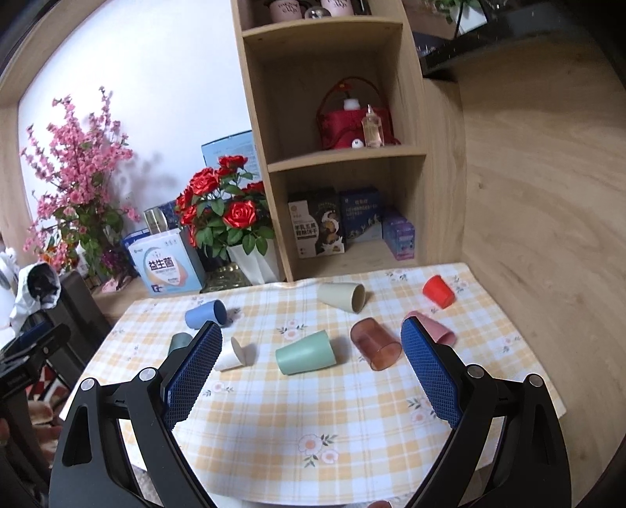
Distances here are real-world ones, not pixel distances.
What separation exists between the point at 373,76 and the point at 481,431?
994mm

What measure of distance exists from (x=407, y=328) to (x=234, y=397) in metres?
0.422

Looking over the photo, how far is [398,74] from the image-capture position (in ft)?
1.667

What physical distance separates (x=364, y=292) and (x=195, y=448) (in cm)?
50.9

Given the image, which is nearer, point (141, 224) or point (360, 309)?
point (360, 309)

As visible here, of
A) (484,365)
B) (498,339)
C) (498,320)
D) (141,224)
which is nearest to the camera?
(484,365)

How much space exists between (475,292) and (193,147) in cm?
112.7

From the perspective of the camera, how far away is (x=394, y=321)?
515mm

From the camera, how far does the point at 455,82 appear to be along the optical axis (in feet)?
1.354

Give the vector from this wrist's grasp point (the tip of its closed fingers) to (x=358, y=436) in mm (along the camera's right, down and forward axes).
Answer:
(77, 242, 171)

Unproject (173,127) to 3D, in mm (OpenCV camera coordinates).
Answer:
(-581, -566, 802)

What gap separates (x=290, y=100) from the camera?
2.462ft

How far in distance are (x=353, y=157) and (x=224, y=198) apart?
338mm

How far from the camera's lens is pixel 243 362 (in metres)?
0.457

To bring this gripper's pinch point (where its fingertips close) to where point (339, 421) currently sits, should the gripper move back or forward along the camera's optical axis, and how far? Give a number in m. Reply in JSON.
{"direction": "forward", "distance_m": 0.204}

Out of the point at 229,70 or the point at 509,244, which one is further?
the point at 229,70

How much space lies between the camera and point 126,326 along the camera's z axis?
25.21 inches

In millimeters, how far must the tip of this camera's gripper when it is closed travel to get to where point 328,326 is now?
433

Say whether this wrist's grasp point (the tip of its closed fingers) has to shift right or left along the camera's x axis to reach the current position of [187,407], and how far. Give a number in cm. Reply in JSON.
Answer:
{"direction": "left", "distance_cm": 4.7}

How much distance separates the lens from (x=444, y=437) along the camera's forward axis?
25.6 cm

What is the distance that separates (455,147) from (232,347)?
72.1 centimetres

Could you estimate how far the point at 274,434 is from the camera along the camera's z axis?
323mm

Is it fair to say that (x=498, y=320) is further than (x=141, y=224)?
No

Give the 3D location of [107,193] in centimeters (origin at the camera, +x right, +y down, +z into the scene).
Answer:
(-92.8, -30.7, 79.2)

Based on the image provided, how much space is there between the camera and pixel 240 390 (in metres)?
0.413

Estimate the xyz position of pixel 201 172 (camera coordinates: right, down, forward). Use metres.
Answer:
(-0.291, -0.237, 0.581)

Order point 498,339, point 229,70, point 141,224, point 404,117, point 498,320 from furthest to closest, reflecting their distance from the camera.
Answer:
point 141,224, point 229,70, point 404,117, point 498,320, point 498,339
